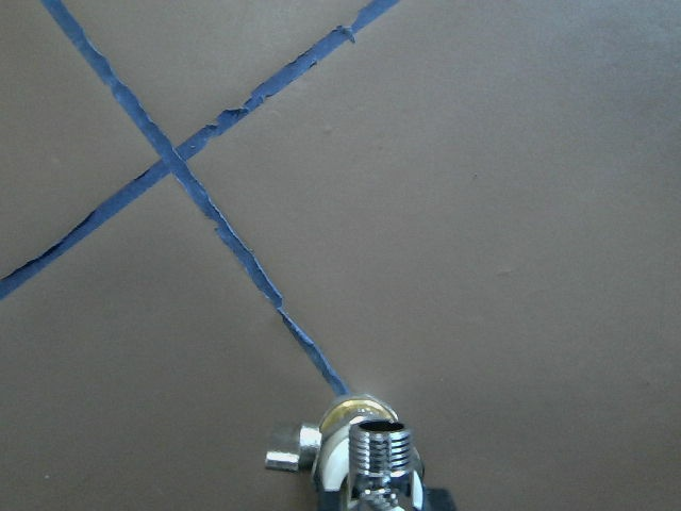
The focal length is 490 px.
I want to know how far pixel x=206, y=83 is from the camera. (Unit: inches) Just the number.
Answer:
11.4
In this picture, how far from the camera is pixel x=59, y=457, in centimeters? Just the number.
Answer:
26.7
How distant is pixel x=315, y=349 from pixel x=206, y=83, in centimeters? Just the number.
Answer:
16.7
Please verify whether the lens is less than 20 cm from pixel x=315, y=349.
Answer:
no
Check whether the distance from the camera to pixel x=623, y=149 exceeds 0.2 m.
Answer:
yes
